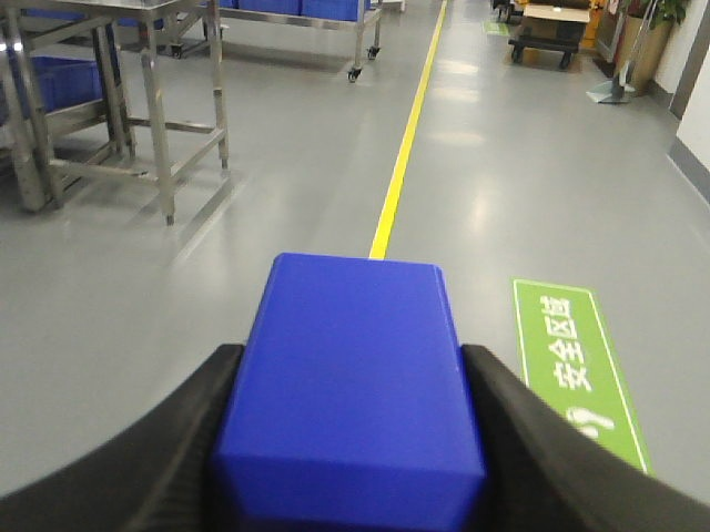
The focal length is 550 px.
Question: does the camera sit more than 0.2 metres from the surface at <204, 378>
Answer: nope

Question: How far back from the lens is the surface at <666, 277> in m? A rough figure will do.
Answer: 2.0

Question: Which is the closer of the two, the surface at <262, 513> or the surface at <685, 223>?
Answer: surface at <262, 513>

Question: Relative to the camera, is the surface at <519, 402> farther off than the surface at <679, 452>?
Answer: nope

Question: Depth estimate for the surface at <671, 211>, please. I need it in m. A rough figure will do.
Answer: 2.5

